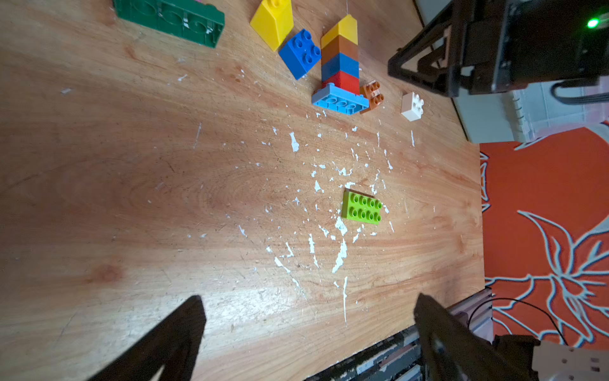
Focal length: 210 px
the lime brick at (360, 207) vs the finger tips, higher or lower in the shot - higher
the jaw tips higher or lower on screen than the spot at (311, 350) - higher
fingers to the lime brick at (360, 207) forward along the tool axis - 6.6 inches
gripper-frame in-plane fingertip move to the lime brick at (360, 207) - 2.7 inches to the right; 2.3 inches down
